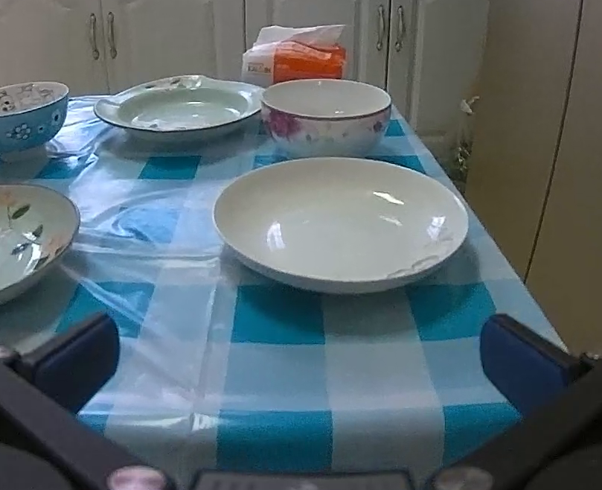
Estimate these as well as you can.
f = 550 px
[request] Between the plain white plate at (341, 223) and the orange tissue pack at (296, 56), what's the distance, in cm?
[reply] 30.3 centimeters
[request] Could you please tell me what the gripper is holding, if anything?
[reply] The gripper isn't holding anything.
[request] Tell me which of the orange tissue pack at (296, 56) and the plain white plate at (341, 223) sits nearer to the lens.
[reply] the plain white plate
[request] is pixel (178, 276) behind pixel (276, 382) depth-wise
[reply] yes
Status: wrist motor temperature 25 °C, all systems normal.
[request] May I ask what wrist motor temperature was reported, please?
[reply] The reported wrist motor temperature is 25 °C.
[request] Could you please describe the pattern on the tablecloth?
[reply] The tablecloth has a blue and white checked pattern.
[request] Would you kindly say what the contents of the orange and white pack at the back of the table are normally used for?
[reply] Wiping hands, faces or spills
